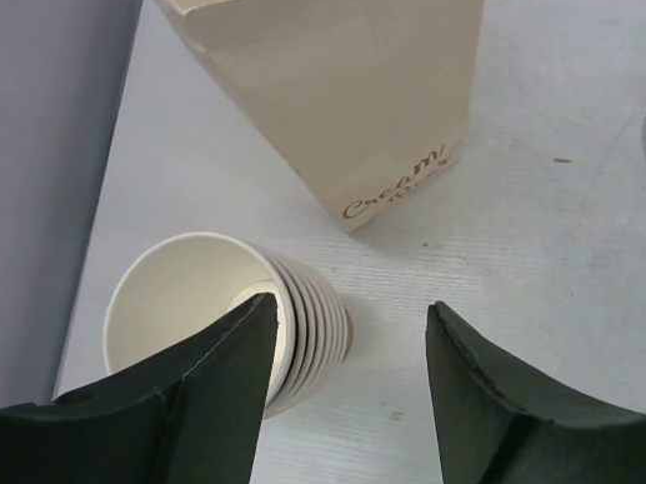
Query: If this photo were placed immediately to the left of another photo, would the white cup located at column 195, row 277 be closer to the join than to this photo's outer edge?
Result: no
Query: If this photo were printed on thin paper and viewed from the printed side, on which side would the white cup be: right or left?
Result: left
